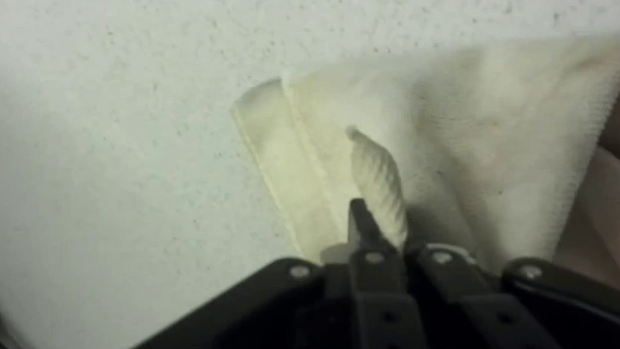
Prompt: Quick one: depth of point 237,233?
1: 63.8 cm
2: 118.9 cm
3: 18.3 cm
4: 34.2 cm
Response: 4: 34.2 cm

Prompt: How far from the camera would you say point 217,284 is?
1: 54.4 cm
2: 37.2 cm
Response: 2: 37.2 cm

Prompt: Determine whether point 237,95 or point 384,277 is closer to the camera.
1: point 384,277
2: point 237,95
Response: 1: point 384,277

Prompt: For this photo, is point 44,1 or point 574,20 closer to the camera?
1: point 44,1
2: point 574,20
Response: 2: point 574,20

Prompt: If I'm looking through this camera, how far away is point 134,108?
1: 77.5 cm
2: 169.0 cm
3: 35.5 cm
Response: 3: 35.5 cm

